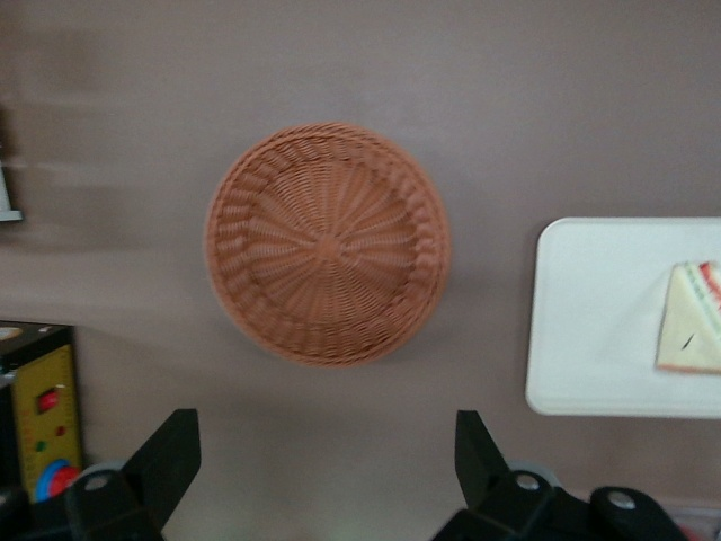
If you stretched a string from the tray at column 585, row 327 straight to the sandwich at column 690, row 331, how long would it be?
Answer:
0.134 metres
